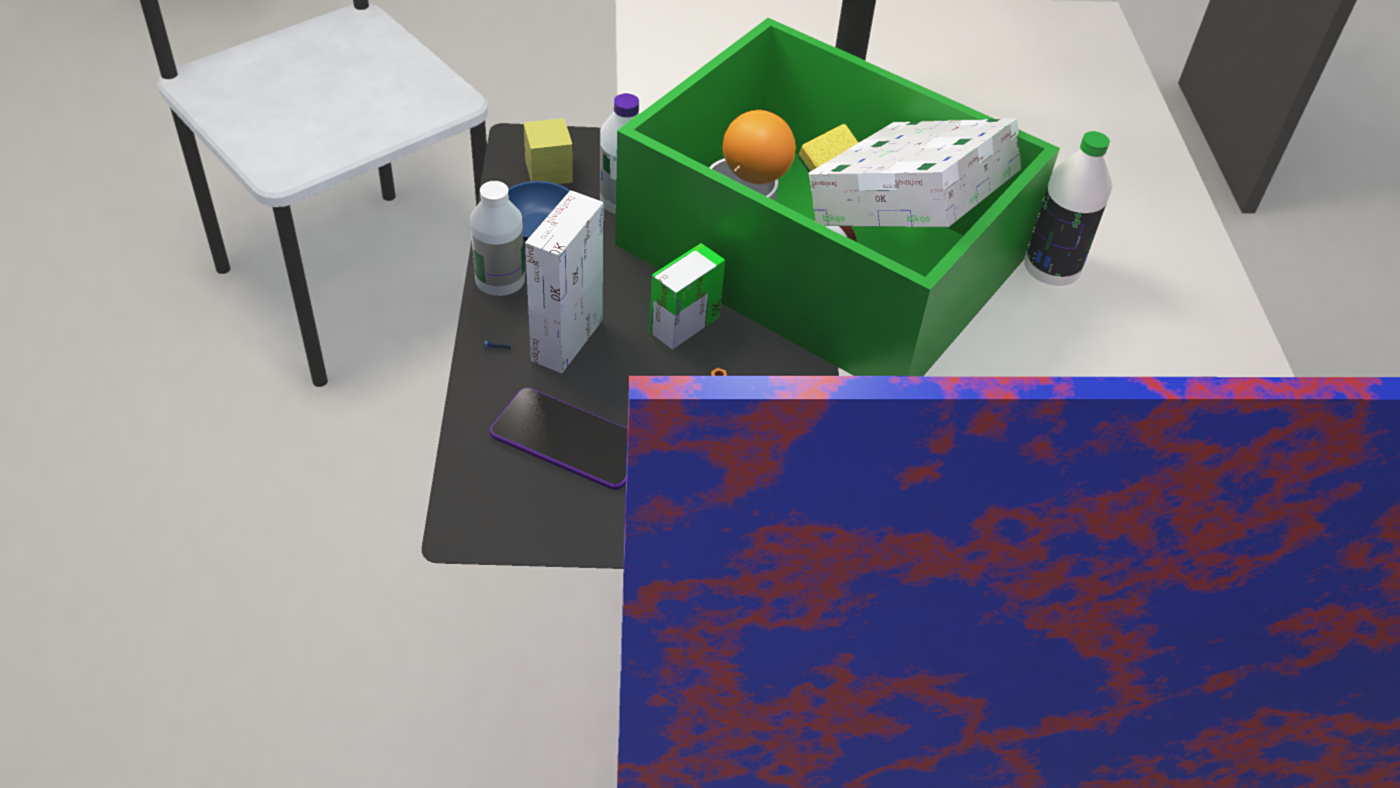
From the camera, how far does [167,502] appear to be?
90.15 inches

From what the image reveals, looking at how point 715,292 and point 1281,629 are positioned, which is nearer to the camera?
point 1281,629

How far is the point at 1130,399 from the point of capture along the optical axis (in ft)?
2.87

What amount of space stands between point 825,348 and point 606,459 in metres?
0.29

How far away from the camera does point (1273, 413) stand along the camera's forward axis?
89.3 cm

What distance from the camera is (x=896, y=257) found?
1625 millimetres

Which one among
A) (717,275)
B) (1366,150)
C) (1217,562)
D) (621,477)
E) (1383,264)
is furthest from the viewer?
(1366,150)

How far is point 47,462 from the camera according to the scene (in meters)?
2.33

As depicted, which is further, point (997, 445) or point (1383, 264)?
point (1383, 264)

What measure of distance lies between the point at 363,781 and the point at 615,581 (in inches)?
20.10

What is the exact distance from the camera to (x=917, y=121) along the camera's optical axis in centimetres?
159.8

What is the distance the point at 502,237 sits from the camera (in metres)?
1.48

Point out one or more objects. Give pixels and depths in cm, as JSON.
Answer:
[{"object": "bottle", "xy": [1070, 214], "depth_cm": 153.5}]

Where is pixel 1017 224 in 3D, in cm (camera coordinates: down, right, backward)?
(-19.2, 36.0, -152.3)

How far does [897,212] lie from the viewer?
1.41 m

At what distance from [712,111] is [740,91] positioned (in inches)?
2.37

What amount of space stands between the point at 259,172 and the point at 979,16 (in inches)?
45.79

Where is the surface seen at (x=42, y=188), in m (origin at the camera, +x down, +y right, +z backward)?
(-0.430, -1.375, -2.805)
